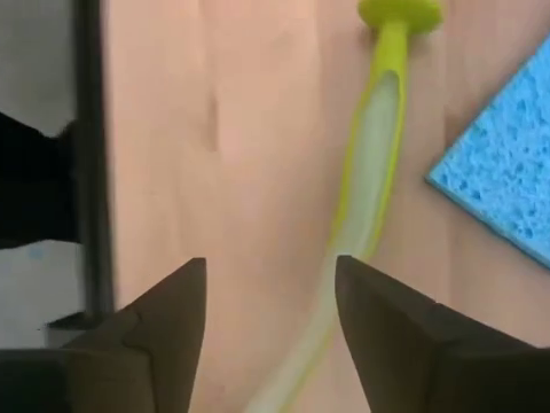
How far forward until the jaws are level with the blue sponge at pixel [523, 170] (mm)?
about 23 millimetres
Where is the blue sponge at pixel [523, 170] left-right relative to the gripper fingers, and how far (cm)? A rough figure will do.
8 centimetres to the right
